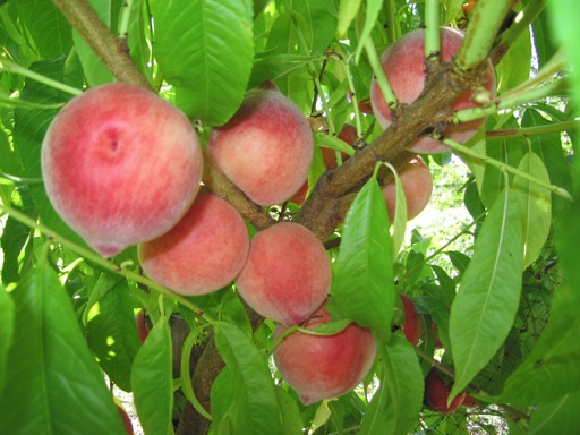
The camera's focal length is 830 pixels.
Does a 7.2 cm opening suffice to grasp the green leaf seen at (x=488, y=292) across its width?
yes

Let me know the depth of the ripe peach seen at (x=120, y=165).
36.7 cm

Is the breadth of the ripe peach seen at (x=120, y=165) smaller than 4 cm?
no

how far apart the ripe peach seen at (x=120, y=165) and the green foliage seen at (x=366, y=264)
14.9 cm

